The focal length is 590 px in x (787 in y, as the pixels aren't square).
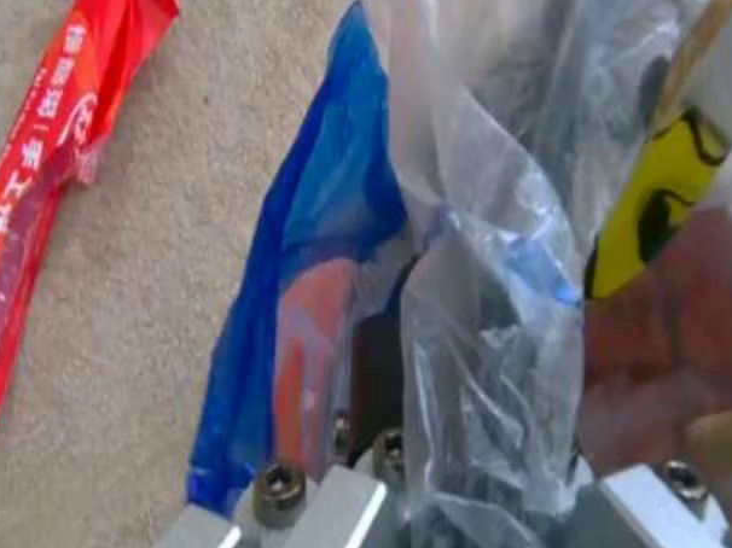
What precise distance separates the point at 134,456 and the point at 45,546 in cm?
5.6

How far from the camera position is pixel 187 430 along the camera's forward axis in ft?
1.185

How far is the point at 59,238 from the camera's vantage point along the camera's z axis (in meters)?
0.341

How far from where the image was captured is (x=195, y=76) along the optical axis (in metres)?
0.396

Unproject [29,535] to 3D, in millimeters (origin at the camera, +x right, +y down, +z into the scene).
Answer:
(-178, 104, 311)

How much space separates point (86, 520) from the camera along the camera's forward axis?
0.326 meters

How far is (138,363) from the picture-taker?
35.3 cm

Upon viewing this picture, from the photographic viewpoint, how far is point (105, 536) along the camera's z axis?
330mm

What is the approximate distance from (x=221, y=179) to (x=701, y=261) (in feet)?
0.952

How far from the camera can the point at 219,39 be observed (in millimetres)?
408

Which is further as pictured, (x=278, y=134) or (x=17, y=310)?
(x=278, y=134)

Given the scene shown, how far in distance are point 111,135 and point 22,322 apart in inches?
3.86

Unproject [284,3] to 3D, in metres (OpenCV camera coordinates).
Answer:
(-0.059, -0.149, 0.440)

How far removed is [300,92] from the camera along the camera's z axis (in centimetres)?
43.9

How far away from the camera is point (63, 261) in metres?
0.340

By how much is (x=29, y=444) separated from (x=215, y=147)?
0.174m

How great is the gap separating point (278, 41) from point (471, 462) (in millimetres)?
383

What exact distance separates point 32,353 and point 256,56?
20.6cm

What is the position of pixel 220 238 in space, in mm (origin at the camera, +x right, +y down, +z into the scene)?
(-95, -17, 390)
